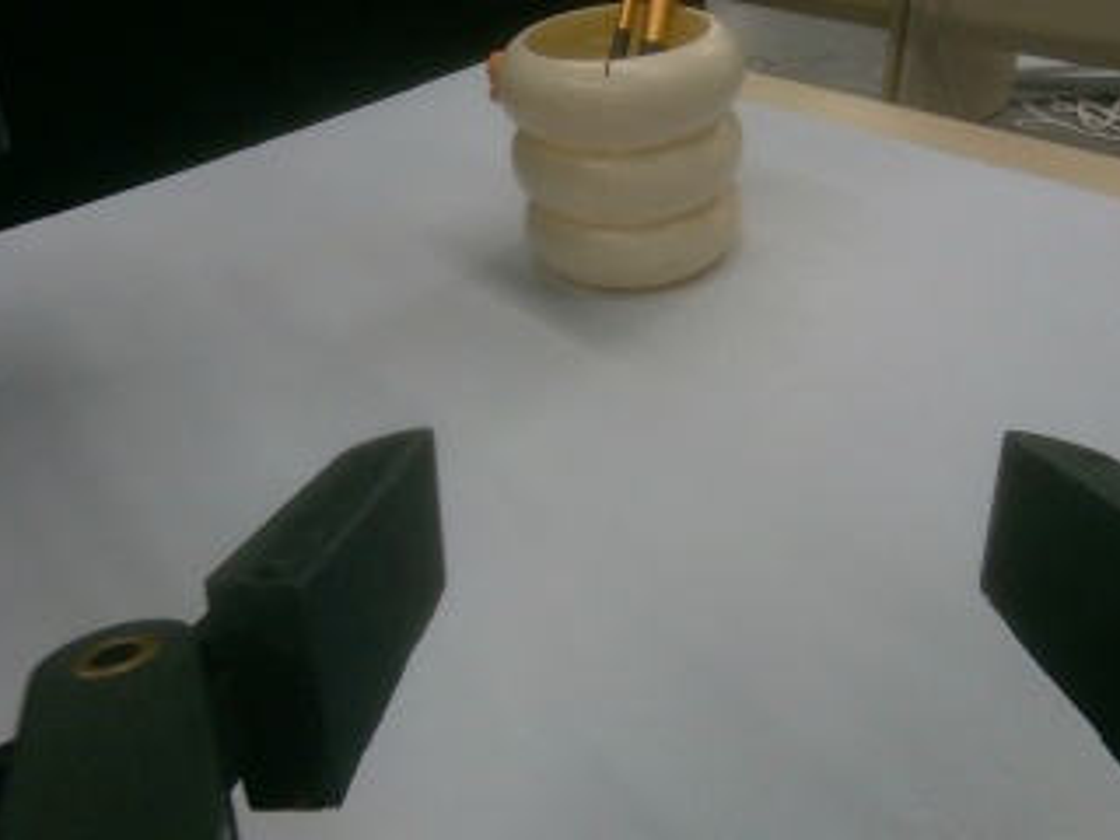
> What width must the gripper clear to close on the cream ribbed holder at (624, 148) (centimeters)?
approximately 9.5 cm
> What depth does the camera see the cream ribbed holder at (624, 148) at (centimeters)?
approximately 29.4 cm
